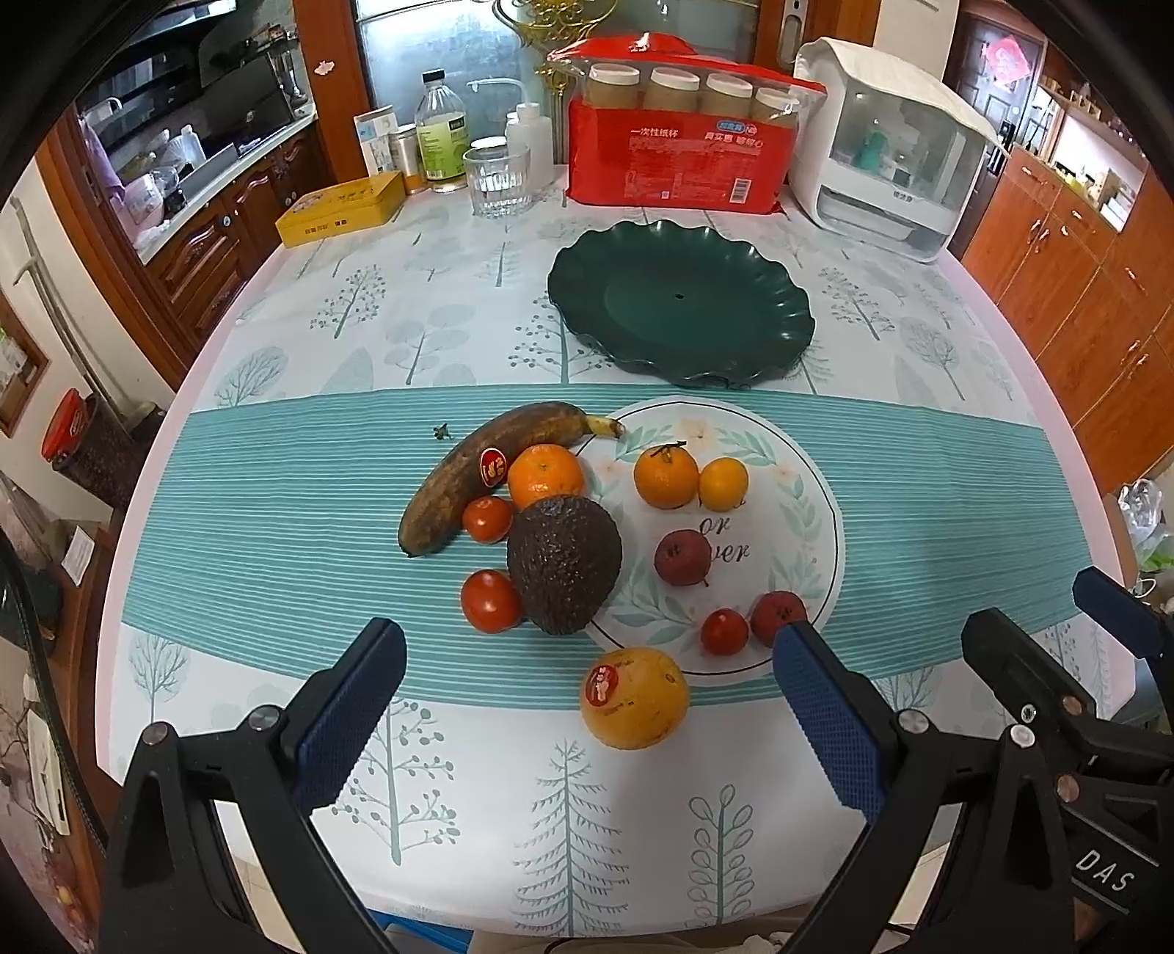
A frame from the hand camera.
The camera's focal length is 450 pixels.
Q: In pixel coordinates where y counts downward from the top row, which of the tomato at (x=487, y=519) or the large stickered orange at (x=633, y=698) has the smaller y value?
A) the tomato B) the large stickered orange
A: A)
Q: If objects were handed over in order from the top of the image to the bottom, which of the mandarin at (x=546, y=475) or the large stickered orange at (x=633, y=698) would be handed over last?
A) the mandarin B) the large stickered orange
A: B)
